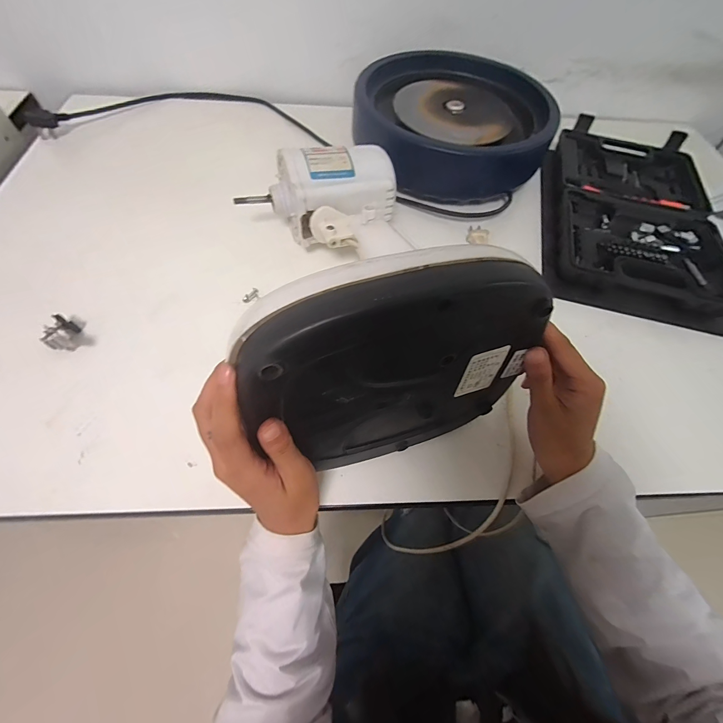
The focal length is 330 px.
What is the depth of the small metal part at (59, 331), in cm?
35.0
